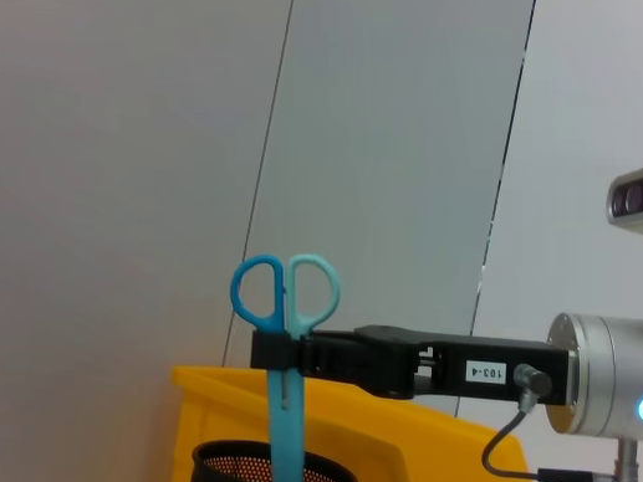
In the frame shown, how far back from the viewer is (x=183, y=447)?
0.489 metres

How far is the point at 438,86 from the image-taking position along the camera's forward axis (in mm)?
744

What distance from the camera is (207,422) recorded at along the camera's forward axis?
47.6cm

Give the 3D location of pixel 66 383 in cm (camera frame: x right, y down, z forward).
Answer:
(-15.0, 8.4, 44.4)

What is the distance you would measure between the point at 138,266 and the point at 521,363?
0.830ft

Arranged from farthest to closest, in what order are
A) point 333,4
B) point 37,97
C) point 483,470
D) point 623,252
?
point 623,252
point 333,4
point 483,470
point 37,97

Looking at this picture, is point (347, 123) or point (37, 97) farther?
point (347, 123)

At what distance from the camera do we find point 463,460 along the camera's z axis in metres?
0.499

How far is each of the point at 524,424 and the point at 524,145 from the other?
311mm

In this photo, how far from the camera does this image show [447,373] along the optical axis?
1.072 feet

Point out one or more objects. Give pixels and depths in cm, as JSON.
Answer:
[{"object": "back wall", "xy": [103, 134], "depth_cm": 44.5}, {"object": "scissors", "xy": [287, 430], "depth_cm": 35.8}]

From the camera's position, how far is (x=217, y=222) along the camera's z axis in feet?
1.728

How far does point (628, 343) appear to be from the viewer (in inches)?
12.96

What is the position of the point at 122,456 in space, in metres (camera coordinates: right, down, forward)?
(-0.128, 0.139, 0.484)

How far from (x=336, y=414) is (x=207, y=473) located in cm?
23.6

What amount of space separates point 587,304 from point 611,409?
516 millimetres

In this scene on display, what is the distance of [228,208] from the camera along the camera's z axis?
0.534m

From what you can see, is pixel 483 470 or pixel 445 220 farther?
pixel 445 220
